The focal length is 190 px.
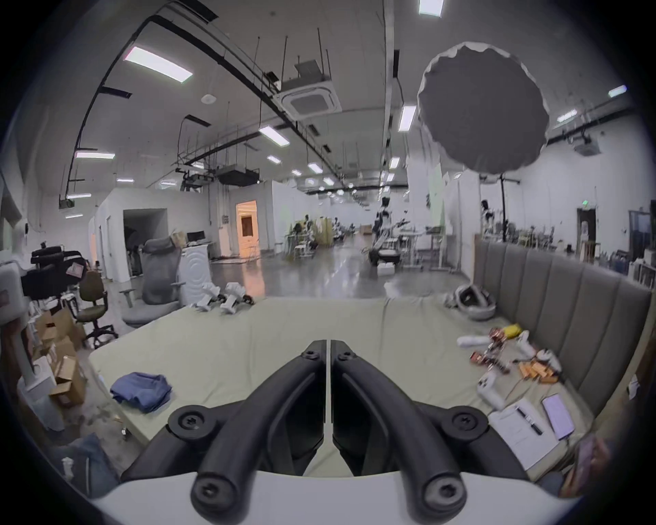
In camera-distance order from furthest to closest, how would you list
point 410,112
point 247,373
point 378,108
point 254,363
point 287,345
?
point 378,108 → point 410,112 → point 287,345 → point 254,363 → point 247,373

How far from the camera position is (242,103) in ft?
13.715

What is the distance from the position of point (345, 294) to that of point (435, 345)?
7.139ft

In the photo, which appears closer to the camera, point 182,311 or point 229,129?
point 182,311

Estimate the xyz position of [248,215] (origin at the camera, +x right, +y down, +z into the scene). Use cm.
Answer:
(-324.9, -195.7, 738.4)

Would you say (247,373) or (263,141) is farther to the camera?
(263,141)

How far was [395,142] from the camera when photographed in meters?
6.158

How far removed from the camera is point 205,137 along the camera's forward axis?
547.1 cm

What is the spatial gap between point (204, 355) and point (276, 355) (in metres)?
0.306

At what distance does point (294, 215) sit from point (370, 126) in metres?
4.731

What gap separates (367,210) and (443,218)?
4099mm

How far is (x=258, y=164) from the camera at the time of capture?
23.914 ft

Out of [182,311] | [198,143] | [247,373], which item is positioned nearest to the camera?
[247,373]

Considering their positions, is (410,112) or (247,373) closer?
(247,373)

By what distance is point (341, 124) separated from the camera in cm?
621.5

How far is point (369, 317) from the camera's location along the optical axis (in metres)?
0.944

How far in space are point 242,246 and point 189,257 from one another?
17.746 feet

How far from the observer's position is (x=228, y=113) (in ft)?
14.805

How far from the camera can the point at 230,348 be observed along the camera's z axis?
2.276 feet

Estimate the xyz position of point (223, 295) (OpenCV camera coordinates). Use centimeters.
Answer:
(-74.6, 23.0, 124.2)

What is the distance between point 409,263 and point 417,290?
167.4cm

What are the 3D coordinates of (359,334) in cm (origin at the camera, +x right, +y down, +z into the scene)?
(13.3, 30.3, 78.8)

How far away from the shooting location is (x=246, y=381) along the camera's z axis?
20.05 inches
